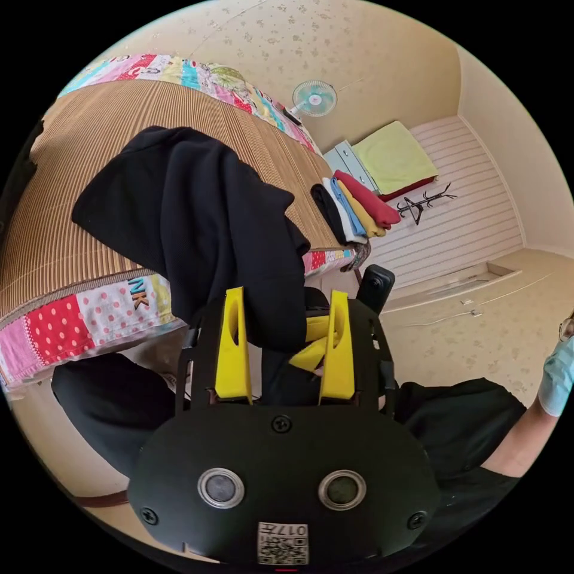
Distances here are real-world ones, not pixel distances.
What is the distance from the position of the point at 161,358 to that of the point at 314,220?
3.594 ft

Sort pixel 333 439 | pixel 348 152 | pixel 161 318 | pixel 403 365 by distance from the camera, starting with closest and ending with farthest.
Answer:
pixel 333 439 → pixel 161 318 → pixel 403 365 → pixel 348 152

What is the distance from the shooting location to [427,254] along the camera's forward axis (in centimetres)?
216.9

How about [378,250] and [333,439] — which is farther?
[378,250]

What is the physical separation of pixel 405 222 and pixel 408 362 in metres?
2.242

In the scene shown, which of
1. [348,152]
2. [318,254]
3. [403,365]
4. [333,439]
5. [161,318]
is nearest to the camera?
[333,439]

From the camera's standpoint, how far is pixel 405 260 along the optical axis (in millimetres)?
2407

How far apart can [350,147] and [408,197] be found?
1.175 m

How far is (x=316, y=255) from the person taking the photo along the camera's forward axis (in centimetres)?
66.5

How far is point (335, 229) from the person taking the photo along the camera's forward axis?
0.874m

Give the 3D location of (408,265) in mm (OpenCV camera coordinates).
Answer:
(1991, -445, 2407)

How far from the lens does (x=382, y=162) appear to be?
183.2 cm

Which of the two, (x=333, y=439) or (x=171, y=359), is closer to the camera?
(x=333, y=439)

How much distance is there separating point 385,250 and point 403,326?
157.1cm

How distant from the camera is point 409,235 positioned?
222.5 centimetres

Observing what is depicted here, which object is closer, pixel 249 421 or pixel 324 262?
pixel 249 421

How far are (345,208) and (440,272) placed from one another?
2561 mm

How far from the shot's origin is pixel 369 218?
802mm

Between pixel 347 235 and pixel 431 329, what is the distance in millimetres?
1167

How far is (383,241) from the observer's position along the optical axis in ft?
8.174

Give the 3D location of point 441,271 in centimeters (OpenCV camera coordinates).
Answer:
(251.2, -35.1, 211.2)

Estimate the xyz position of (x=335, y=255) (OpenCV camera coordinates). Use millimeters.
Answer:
(232, -190, 829)

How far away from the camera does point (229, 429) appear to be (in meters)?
0.043
